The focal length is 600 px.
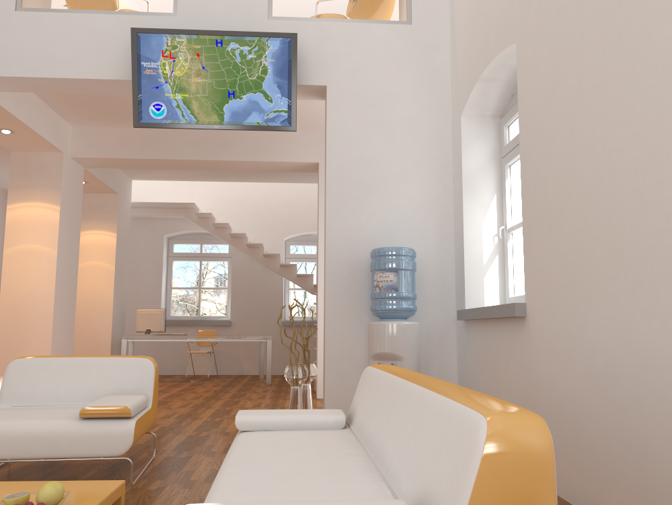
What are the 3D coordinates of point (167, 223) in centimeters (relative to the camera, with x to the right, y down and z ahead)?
(-323, -55, 1147)

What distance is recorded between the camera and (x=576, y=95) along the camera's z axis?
2.89m

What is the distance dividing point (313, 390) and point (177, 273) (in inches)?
244

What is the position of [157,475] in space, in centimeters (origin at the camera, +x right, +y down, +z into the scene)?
(-103, 128, 343)

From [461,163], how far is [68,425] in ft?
11.5

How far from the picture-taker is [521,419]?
1.29 meters

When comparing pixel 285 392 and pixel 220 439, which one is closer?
pixel 220 439

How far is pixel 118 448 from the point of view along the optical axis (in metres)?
3.15

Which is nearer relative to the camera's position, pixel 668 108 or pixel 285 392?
pixel 668 108

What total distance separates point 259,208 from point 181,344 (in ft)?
9.74

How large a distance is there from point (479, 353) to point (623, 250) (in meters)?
2.11

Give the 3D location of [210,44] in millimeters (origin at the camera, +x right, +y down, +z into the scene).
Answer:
(-1062, -1758, 5047)

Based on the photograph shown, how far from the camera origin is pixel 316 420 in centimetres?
286

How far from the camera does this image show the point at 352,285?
5.09 meters

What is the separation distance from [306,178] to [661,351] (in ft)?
27.3

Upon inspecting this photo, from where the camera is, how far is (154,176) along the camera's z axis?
1008cm

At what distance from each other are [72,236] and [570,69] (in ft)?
21.6

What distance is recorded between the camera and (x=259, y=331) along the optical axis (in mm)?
11309

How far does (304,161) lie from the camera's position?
772 cm

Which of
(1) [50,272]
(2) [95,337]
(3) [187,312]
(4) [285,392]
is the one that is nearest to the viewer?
(1) [50,272]

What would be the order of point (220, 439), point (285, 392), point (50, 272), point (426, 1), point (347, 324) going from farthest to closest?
point (285, 392), point (50, 272), point (426, 1), point (347, 324), point (220, 439)

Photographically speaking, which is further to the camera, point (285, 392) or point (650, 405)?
point (285, 392)

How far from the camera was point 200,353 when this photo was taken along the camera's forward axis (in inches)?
407
